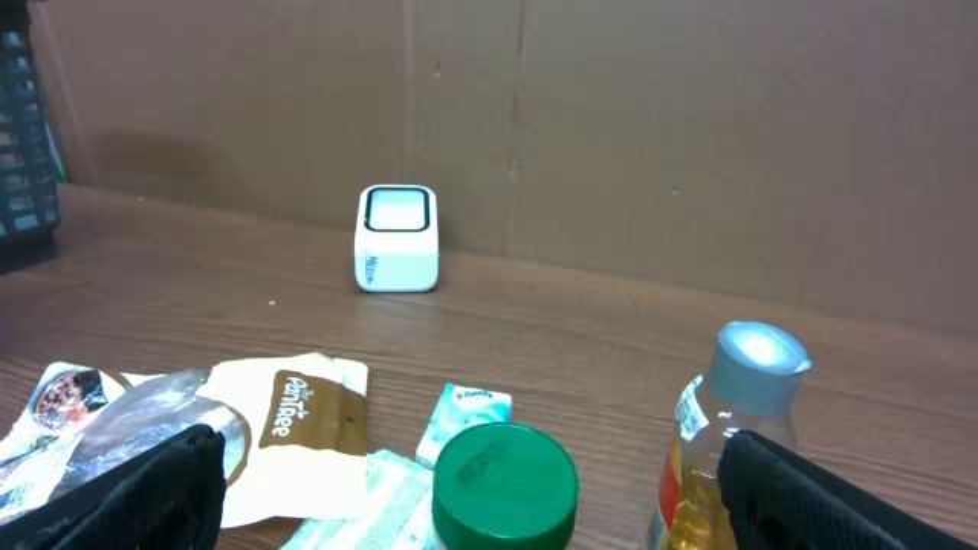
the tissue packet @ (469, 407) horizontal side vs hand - Left
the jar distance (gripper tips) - 13.1 cm
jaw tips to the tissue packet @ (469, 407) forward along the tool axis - 20.2 cm
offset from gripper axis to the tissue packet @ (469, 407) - 1.1 cm to the left, then 15.6 cm down
